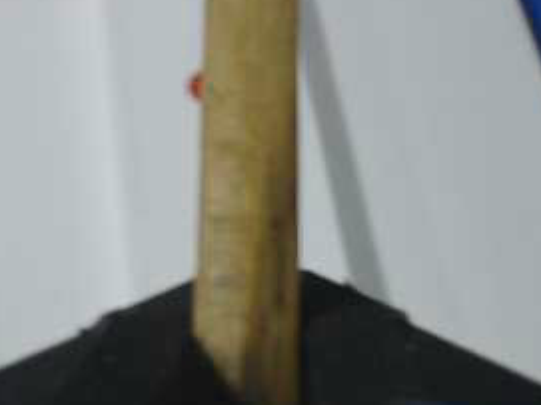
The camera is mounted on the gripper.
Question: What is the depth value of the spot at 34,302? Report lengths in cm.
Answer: 38.8 cm.

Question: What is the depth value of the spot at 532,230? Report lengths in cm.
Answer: 41.3 cm.

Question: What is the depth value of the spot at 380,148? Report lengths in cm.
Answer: 43.0 cm.

